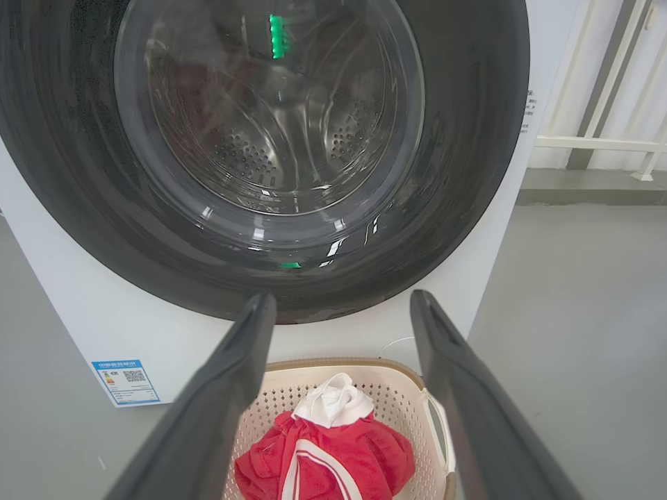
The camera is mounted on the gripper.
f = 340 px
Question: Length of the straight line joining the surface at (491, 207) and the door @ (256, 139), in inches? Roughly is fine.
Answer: Around 12 inches, point to point.

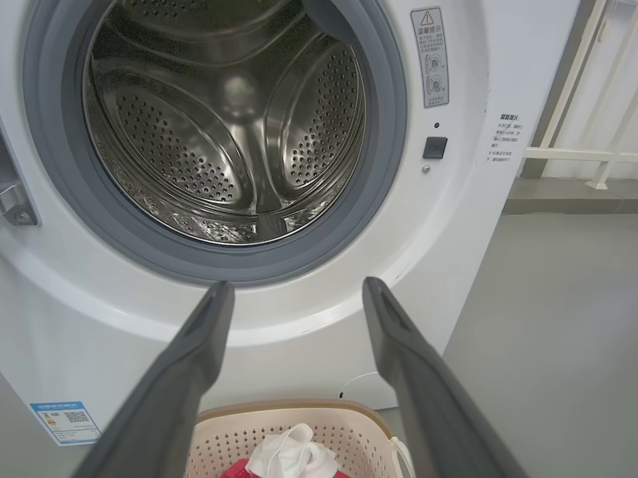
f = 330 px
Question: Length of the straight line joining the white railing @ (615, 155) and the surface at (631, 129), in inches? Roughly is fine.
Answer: Around 5 inches, point to point.

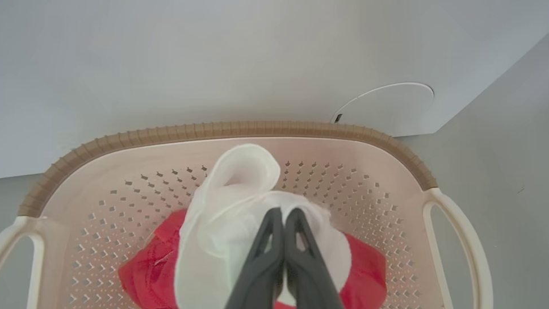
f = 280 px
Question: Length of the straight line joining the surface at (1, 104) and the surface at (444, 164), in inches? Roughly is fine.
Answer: Around 20 inches, point to point.

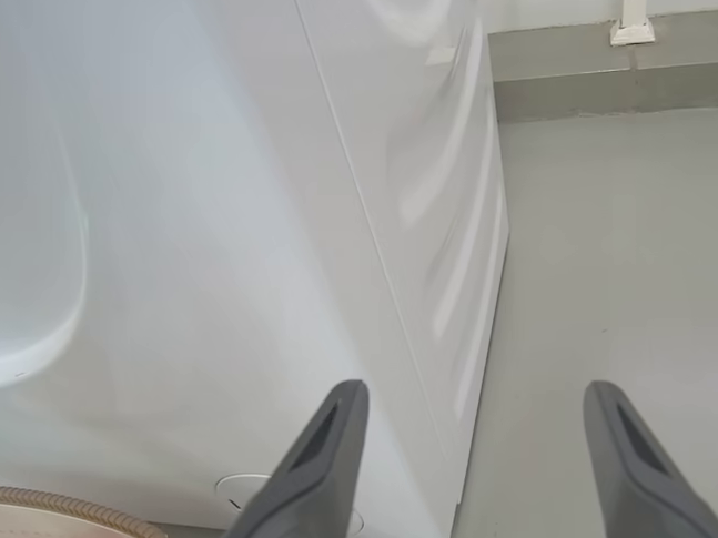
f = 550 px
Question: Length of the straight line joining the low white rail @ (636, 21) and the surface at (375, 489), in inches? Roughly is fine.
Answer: Around 38 inches, point to point.

